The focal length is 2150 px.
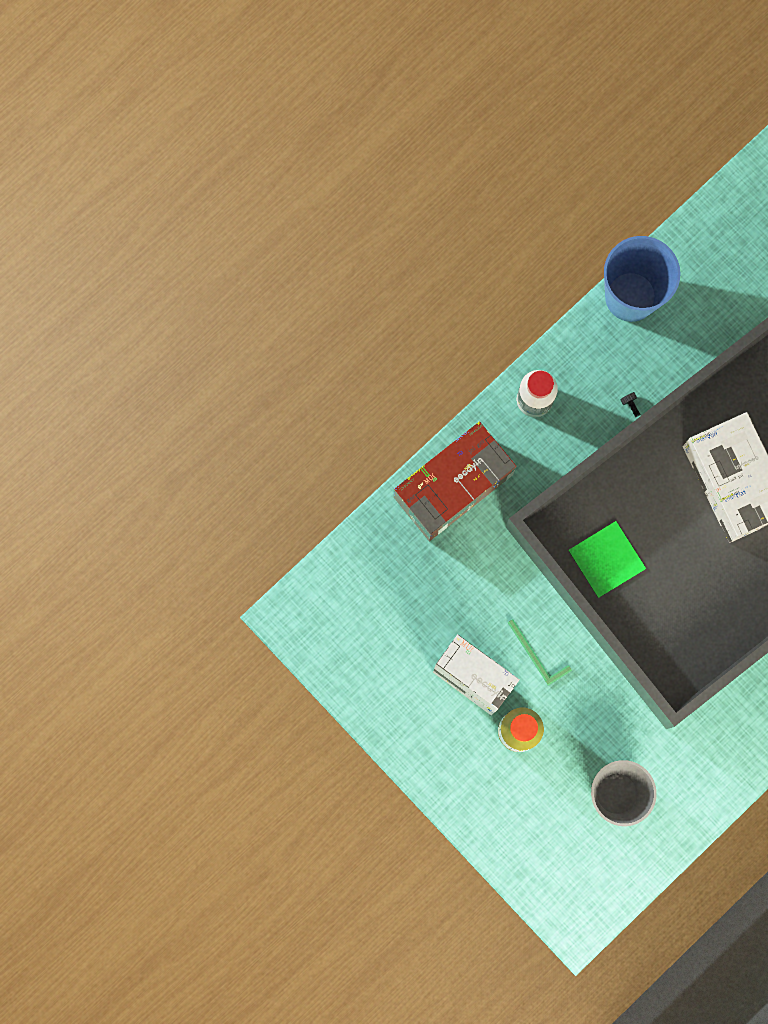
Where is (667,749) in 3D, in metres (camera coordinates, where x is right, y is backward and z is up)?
(0.328, -2.492, -0.275)

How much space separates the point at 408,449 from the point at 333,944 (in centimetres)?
78.0

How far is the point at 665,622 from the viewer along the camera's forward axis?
98.79 inches

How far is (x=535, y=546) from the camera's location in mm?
2449

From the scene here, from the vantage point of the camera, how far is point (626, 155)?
3.48 metres

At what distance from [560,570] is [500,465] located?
0.14 m

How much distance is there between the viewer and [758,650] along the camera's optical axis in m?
2.43

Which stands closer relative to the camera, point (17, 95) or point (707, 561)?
point (707, 561)

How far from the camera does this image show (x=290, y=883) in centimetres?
332.4

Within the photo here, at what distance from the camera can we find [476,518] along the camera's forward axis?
2.53m

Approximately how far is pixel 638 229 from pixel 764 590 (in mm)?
1098

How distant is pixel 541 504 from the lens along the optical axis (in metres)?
2.46

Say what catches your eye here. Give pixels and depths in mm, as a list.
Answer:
- tile [607, 559]: 2516 mm
- box [454, 481]: 2464 mm

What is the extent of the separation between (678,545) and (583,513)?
117mm

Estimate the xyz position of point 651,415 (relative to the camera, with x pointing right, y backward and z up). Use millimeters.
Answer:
(307, -2470, 111)

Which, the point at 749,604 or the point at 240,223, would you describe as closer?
the point at 749,604

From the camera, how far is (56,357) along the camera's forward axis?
3437mm

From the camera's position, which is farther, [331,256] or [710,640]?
[331,256]
